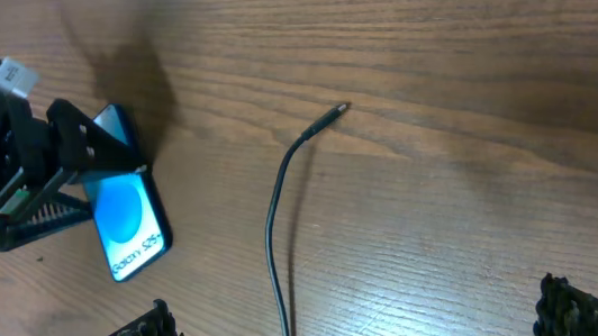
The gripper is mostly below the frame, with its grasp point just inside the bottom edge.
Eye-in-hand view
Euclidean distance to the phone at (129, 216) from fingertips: 28.5 cm
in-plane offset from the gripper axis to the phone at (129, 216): left: 18.6 cm; down: 7.4 cm
